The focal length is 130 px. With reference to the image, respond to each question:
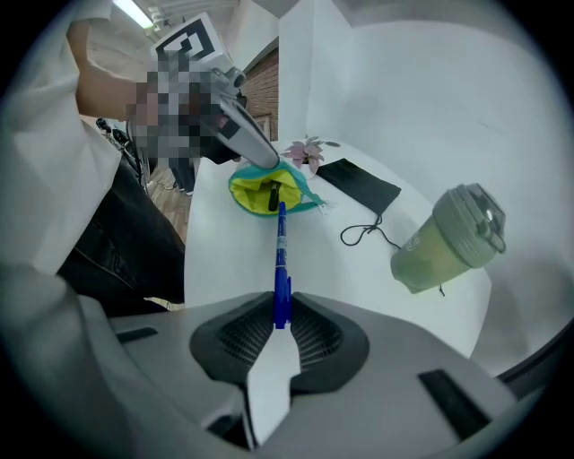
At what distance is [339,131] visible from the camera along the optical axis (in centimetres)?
58.8

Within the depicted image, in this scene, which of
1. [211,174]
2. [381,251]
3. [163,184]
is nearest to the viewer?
[381,251]

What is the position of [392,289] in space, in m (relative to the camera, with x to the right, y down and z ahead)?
(0.148, 0.088, 0.151)

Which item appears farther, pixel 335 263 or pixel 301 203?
pixel 301 203

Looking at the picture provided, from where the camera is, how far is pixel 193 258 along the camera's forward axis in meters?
0.177

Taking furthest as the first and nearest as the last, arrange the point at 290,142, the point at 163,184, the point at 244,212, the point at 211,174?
the point at 163,184 → the point at 290,142 → the point at 211,174 → the point at 244,212

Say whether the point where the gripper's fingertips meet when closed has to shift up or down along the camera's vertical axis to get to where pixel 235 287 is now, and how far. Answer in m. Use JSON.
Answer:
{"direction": "down", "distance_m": 0.024}

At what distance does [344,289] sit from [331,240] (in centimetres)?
7.5

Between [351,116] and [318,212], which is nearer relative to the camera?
[318,212]

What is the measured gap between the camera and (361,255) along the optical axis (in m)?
0.186

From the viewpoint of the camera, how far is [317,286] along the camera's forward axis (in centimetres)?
15.9

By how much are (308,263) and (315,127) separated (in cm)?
66.5

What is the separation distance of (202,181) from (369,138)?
2.098 feet

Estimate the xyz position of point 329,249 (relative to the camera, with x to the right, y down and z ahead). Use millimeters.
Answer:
(64, 34, 193)

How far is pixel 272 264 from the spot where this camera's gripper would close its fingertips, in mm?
72

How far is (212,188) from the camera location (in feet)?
0.927

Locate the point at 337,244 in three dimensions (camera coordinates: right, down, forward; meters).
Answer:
(0.078, 0.027, 0.198)

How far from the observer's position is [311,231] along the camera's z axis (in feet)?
0.698

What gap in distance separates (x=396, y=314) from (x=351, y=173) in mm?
322

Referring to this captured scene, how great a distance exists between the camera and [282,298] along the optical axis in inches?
4.38

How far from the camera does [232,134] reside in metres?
0.117

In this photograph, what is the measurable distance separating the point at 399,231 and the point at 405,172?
13.27 inches

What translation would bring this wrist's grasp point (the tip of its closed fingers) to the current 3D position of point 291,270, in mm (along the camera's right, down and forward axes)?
(13, 5, 66)

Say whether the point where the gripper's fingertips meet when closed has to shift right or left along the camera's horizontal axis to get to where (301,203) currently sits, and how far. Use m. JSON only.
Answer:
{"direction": "right", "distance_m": 0.030}

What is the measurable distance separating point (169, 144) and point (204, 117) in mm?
54

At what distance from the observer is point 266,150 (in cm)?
14.0

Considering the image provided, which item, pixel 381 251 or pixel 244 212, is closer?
pixel 381 251
